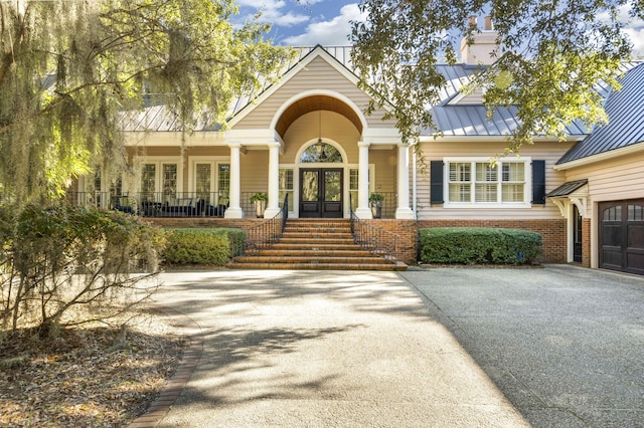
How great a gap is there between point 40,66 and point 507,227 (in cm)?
1359

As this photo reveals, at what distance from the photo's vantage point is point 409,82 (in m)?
6.86

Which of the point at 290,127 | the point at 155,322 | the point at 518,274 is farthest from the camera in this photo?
the point at 290,127

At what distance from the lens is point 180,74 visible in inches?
196

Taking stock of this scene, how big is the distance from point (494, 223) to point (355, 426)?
12723mm

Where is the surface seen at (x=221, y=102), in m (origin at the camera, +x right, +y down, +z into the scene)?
(-1.77, -1.97, 7.20)

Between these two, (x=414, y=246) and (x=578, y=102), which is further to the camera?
(x=414, y=246)

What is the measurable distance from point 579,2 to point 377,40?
2.97 metres

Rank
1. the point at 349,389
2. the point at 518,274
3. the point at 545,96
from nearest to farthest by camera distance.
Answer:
the point at 349,389
the point at 545,96
the point at 518,274

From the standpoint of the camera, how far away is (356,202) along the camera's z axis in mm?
15516

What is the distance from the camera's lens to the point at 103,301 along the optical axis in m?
4.07

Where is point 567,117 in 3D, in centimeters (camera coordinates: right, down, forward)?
(443, -176, 735)

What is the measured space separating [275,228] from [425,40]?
301 inches

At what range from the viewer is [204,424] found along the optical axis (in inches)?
106

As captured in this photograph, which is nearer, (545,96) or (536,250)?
(545,96)

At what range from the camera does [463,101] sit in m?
15.6

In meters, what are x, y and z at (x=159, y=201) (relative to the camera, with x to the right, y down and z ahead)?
(-6.18, -0.48, 15.45)

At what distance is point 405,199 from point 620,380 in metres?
9.89

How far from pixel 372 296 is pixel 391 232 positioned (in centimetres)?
603

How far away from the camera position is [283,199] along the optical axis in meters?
15.5

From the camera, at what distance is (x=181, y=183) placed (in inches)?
611

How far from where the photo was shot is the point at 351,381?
3402 millimetres

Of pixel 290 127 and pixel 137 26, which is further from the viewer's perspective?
pixel 290 127
